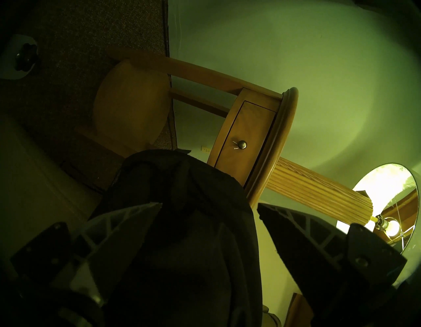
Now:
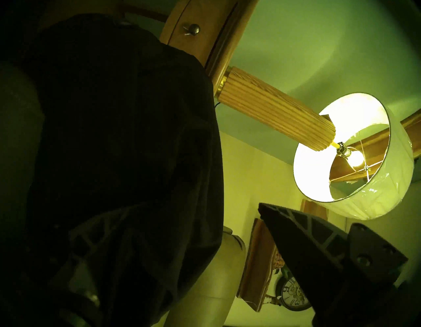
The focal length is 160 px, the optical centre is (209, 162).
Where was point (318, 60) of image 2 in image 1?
[349, 133]
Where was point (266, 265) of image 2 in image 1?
out of view
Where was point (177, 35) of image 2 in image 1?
[228, 146]
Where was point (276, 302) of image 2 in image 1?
out of view
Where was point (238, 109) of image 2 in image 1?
[277, 191]
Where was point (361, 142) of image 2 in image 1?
[397, 205]
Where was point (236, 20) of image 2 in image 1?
[277, 136]
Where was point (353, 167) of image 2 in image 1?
[390, 237]
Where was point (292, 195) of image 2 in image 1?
hidden
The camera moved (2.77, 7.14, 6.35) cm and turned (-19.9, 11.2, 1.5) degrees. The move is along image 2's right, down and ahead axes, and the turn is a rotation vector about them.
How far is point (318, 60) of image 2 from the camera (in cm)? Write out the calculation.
Match in image 1: (349, 133)
Lens distortion: too large to triangulate
Depth ~ 60.3 cm
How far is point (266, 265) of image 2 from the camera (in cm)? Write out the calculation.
Match in image 1: out of view, so can't triangulate
Depth ~ 101.0 cm
